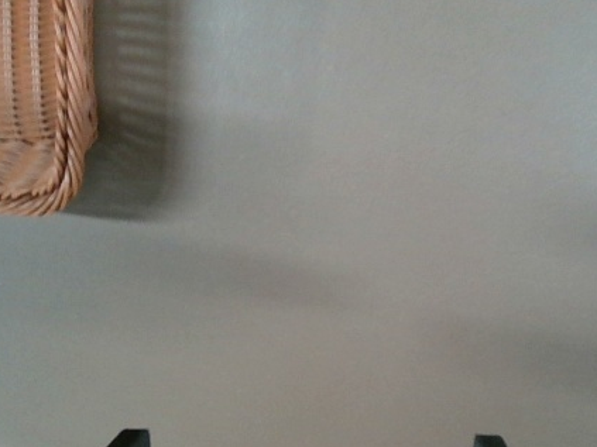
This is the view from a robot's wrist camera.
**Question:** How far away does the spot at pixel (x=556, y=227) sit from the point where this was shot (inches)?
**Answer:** 12.7 inches

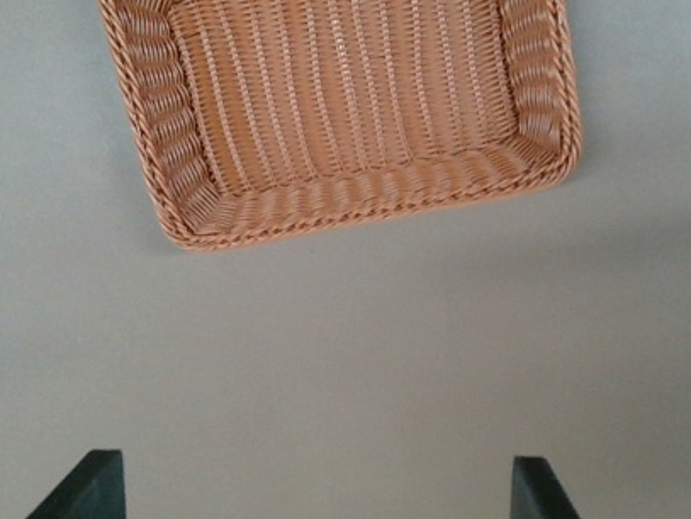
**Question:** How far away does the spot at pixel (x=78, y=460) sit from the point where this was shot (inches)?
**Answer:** 26.1 inches

